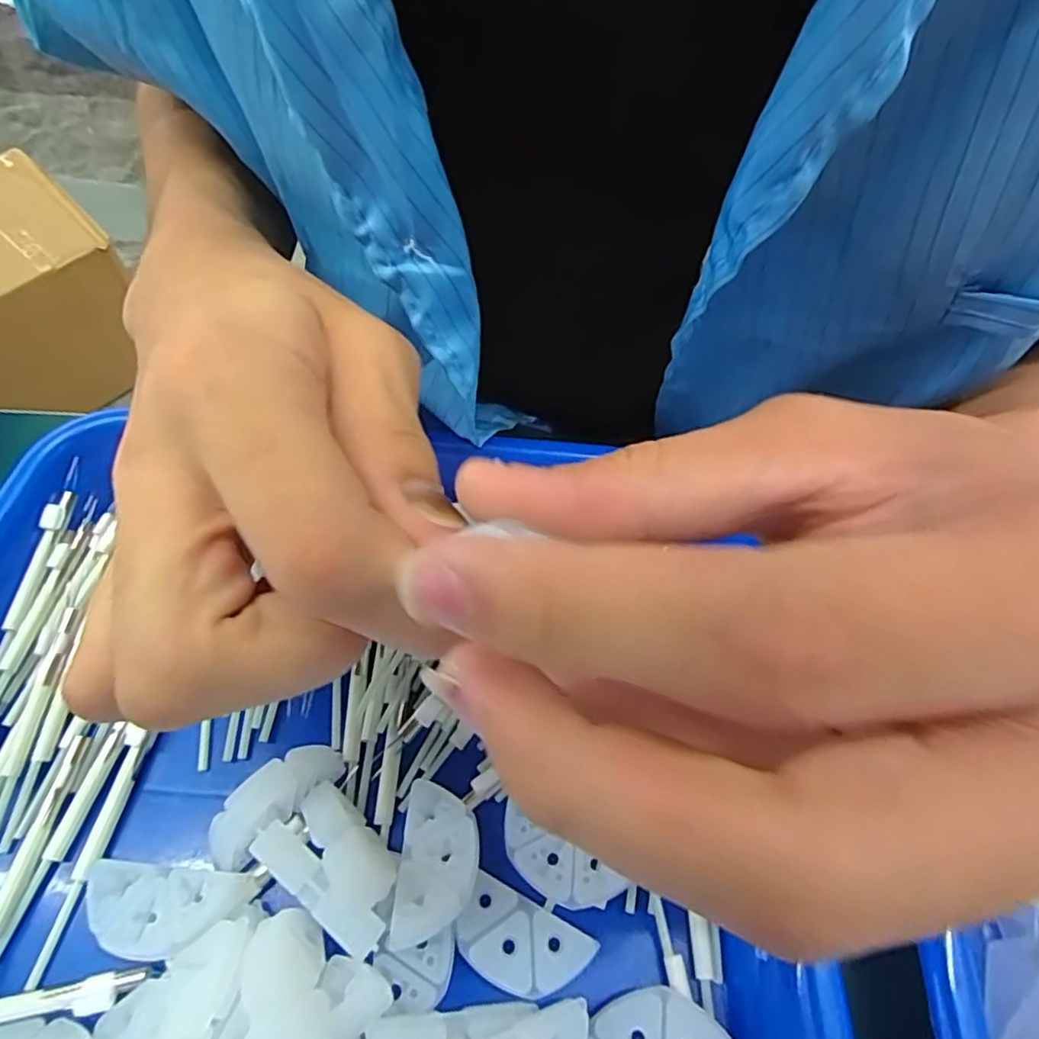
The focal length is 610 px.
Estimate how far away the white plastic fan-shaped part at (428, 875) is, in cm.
15.7
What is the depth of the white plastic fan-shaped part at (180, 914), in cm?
15.1
